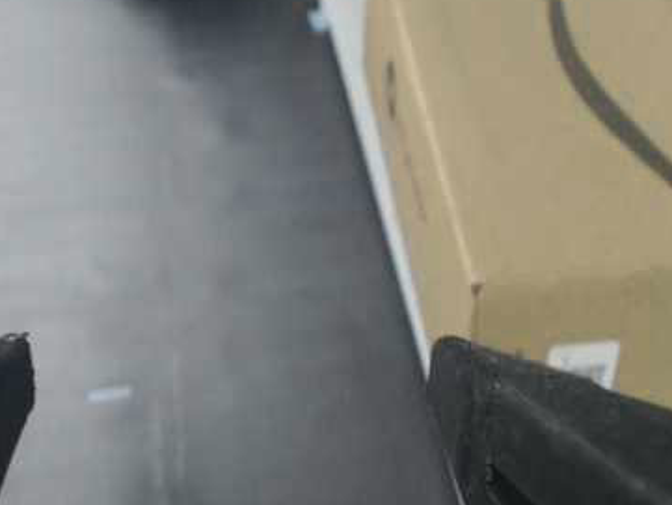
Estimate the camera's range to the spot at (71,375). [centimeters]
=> 51.2
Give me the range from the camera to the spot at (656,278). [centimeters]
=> 35.0
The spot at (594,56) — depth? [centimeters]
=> 42.8
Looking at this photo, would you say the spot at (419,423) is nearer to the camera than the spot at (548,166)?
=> no
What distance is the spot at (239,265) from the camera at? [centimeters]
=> 55.8
